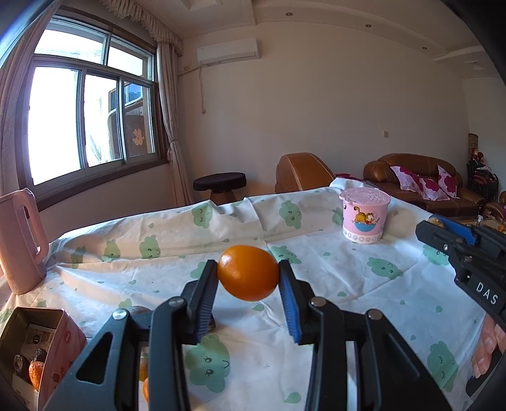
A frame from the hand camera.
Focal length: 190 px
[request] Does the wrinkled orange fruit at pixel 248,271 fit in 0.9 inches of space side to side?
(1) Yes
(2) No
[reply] (2)
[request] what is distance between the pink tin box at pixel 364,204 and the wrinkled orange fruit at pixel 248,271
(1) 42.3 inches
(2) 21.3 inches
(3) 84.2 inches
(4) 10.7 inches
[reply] (4)
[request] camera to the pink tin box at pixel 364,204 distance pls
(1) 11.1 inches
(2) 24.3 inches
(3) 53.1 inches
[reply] (1)
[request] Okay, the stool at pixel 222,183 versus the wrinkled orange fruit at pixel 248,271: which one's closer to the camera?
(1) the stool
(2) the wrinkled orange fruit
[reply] (2)
